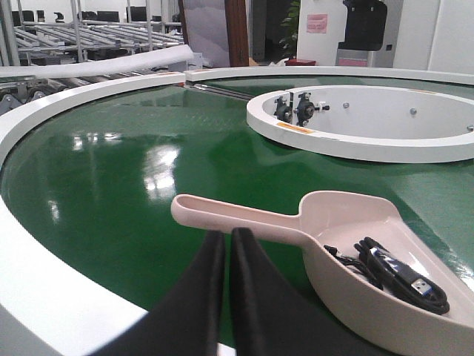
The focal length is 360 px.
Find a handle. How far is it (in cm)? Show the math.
Pixel: (196, 211)
Edges: (171, 207), (302, 231)
Apparent size = sqrt((302 - 171)^2 + (231 - 207)^2) = 133 px
Physical size: about 11.6 cm
Depth = focal length * physical size / apparent size = 360 * 11.6 / 133 = 31.4 cm
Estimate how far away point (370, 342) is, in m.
0.286
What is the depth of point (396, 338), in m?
0.267
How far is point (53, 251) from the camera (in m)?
0.395
